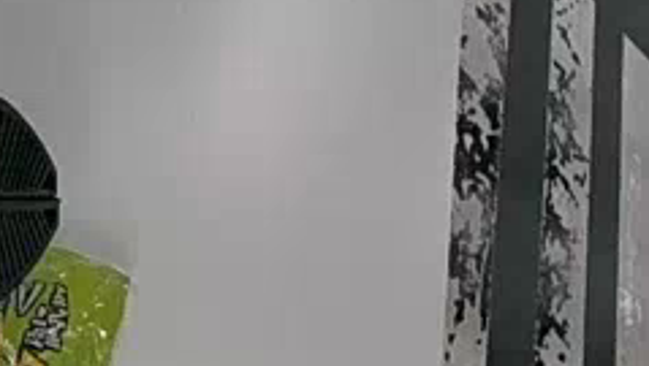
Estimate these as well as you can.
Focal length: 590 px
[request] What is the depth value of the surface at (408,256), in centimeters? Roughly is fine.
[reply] 47 centimeters or so.
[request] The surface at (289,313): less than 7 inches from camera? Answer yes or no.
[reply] No.
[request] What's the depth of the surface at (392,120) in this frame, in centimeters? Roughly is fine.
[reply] Maybe 47 centimeters.
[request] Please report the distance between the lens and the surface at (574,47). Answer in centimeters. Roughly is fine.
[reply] Roughly 265 centimeters.
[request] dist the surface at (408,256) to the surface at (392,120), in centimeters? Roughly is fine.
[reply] It comes to 11 centimeters.
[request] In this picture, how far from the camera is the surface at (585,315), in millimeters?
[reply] It's roughly 2530 millimeters from the lens.
